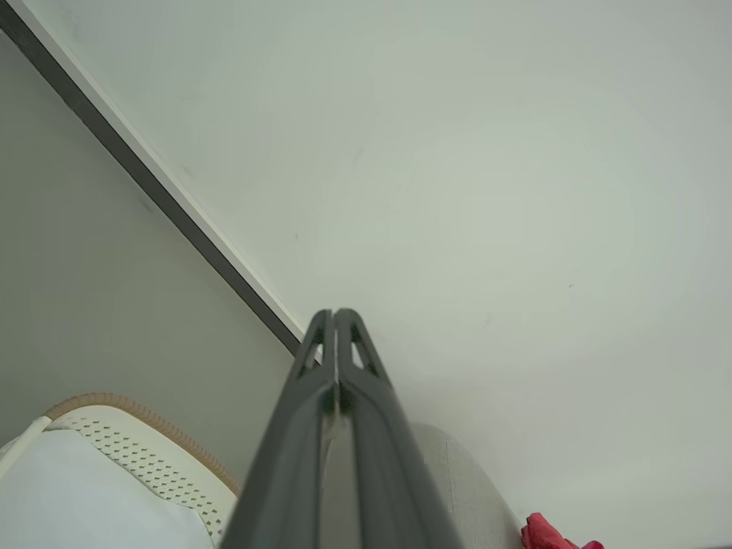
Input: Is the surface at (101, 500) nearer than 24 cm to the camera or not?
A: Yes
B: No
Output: B
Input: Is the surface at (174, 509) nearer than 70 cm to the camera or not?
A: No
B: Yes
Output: B
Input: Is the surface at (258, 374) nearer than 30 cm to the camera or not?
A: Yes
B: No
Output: B
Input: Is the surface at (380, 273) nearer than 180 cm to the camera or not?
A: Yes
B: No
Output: A
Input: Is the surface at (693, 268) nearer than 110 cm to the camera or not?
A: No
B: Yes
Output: B
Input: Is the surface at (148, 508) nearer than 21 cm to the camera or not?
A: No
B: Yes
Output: A
